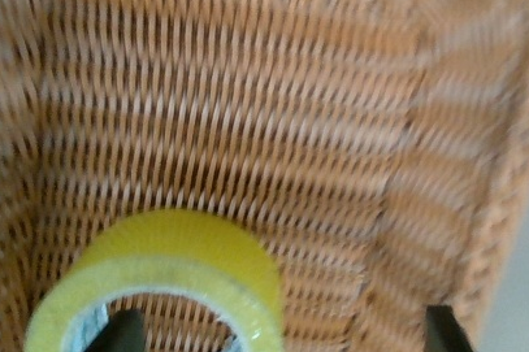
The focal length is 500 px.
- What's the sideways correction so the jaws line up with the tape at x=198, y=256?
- Left by 0.038 metres
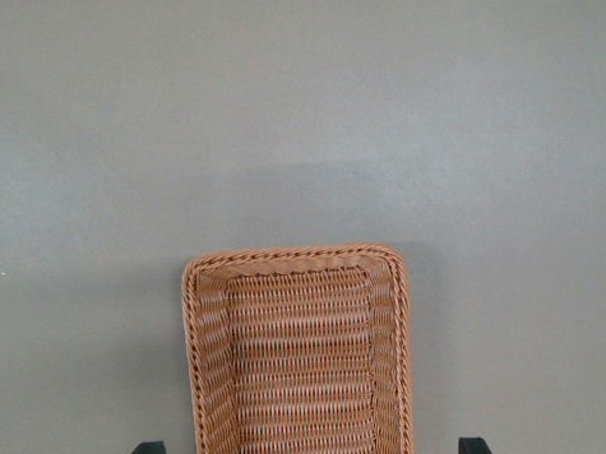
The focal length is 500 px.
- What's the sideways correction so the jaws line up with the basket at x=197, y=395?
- Left by 0.153 metres
